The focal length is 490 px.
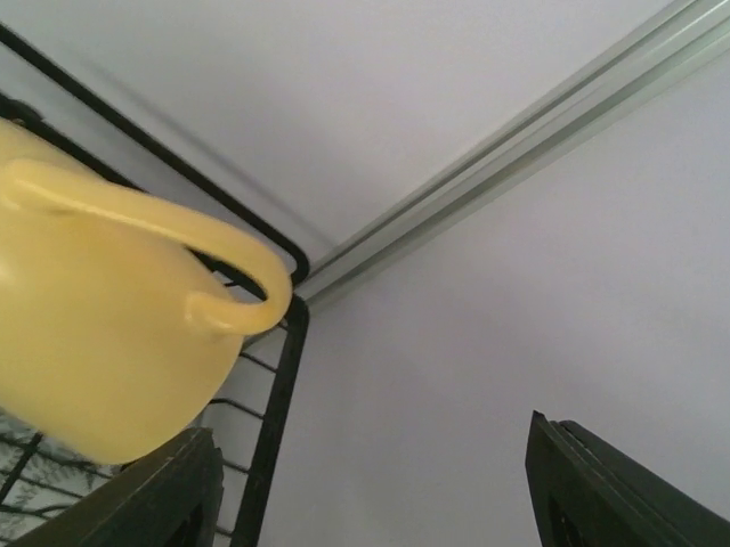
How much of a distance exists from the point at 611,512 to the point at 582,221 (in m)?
0.244

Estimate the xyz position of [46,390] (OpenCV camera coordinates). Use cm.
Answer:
(-9.7, 3.6, 15.0)

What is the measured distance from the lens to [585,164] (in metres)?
0.302

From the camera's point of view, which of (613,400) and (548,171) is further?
(548,171)

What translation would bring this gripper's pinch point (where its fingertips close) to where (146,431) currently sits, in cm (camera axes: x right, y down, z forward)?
(-7.8, 1.9, 7.1)

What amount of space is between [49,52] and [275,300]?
0.291 meters

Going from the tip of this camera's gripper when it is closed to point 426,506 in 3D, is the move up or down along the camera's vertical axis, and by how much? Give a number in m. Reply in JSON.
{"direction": "down", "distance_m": 0.090}

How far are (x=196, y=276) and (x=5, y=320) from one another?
5.6cm

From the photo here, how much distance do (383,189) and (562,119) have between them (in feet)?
0.461

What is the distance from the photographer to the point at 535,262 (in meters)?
0.291

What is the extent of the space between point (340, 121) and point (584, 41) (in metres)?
0.164

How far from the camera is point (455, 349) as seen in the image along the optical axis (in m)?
0.303

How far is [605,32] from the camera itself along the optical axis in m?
0.292

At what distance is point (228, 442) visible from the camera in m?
0.421

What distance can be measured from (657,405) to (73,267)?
0.221 meters

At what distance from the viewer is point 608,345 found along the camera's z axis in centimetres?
22.9

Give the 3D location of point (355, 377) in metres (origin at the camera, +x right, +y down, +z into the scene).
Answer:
(-0.007, 0.078, 0.364)

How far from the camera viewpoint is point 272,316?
0.164 metres

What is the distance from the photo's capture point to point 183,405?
168 millimetres

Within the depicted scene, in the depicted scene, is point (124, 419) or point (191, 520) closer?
point (191, 520)

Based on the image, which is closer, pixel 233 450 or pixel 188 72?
pixel 188 72

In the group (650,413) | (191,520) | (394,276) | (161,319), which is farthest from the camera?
(394,276)

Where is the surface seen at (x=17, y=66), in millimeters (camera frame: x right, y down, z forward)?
(-236, -141, 336)

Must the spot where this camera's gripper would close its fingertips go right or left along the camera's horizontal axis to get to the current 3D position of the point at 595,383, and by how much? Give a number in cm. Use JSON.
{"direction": "right", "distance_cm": 10.4}

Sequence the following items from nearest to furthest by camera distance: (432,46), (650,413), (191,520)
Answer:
(191,520) < (650,413) < (432,46)

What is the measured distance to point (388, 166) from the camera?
0.372 metres

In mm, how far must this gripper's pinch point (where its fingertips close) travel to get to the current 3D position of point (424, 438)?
202
